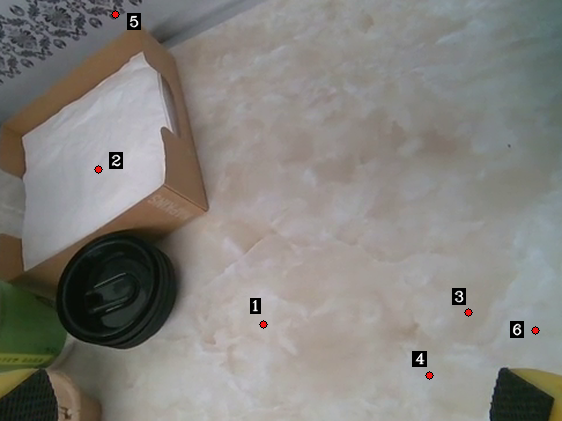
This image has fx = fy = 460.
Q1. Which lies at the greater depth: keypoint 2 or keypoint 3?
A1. Keypoint 2.

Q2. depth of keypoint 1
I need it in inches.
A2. 13.3 in.

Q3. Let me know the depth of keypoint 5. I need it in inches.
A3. 20.1 in.

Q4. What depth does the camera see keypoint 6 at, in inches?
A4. 10.2 in.

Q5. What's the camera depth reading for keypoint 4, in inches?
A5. 10.8 in.

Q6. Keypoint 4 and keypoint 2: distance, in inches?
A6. 13.6 in.

